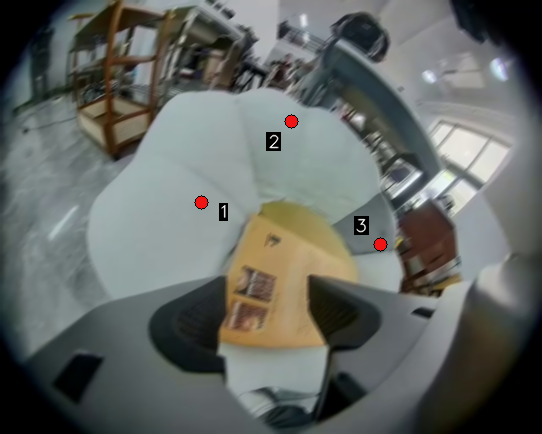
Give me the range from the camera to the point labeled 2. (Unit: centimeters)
31.5 centimetres.

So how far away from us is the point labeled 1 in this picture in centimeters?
14.6 centimetres.

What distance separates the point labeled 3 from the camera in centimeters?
40.1 centimetres.

